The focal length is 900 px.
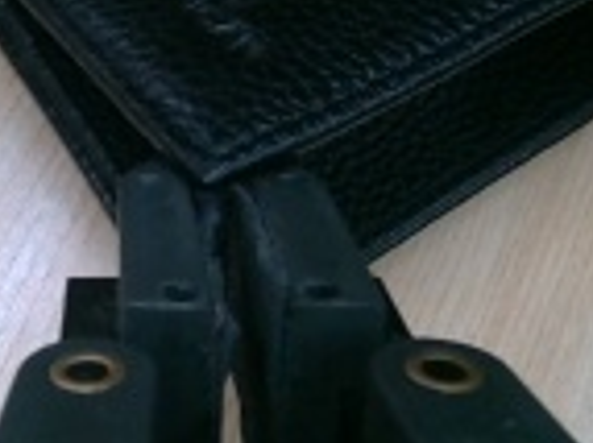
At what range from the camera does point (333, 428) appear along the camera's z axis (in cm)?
8.0

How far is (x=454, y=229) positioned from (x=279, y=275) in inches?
2.98

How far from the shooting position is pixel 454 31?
9.9 centimetres

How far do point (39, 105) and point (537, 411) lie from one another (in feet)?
0.311

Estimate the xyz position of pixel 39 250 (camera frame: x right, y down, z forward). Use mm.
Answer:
(-40, 5, 135)

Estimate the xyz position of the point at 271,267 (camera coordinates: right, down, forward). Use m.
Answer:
(-0.003, 0.004, 0.081)

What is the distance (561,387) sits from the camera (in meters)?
0.146

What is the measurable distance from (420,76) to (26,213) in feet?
0.227

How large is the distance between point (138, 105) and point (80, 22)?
0.52 inches

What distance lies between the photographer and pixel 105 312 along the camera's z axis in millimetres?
86

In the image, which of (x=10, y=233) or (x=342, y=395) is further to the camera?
(x=10, y=233)

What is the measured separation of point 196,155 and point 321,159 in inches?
1.63

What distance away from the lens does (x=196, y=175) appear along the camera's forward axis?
89 millimetres

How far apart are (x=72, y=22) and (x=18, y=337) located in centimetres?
5.5

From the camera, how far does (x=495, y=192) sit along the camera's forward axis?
0.154m

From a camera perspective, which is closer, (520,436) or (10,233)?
(520,436)

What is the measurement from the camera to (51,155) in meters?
0.140

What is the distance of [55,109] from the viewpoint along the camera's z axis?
0.127 metres

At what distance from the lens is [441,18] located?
10.0 centimetres

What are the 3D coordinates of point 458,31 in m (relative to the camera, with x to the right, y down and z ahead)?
(0.017, -0.020, 0.099)
